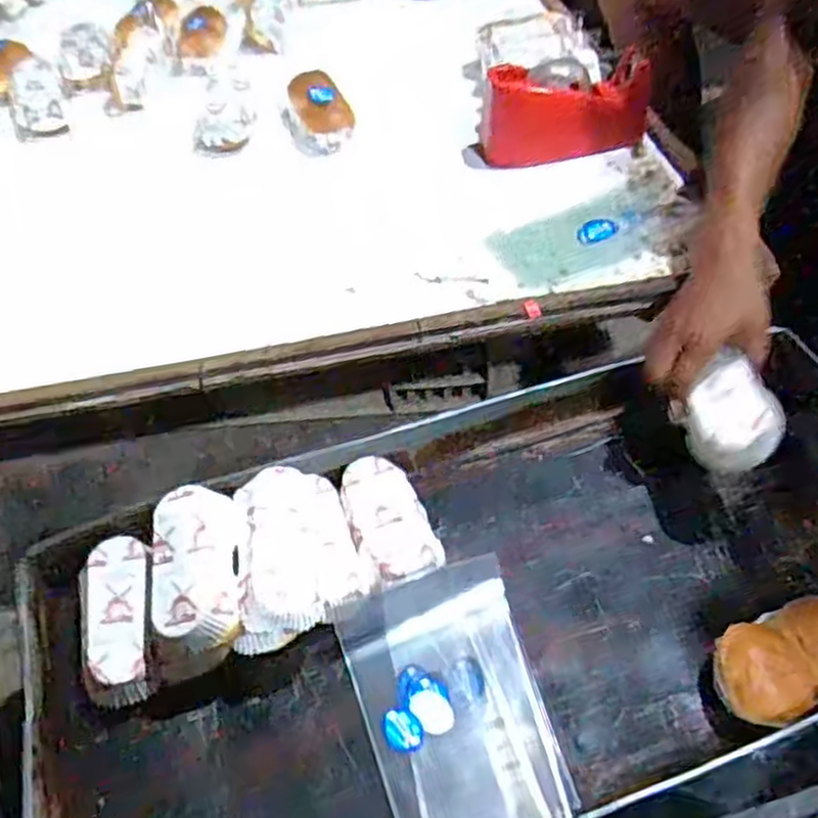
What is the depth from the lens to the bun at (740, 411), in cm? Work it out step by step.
Opposite edges: (734, 348), (734, 474)
True span parallel to the image plane ≈ 12.0 cm
Span in pixels = 474 − 348 = 126 px
Focal length ≈ 760 px
Distance from the camera = focal length × true span / span in pixels = 760 × 12.0 / 126 = 72.4 cm
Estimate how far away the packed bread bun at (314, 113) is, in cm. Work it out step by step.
Opposite edges: (319, 69), (319, 155)
True span parallel to the image plane ≈ 11.3 cm
Span in pixels = 155 − 69 = 86 px
Distance from the camera = focal length × true span / span in pixels = 760 × 11.3 / 86 = 99.9 cm
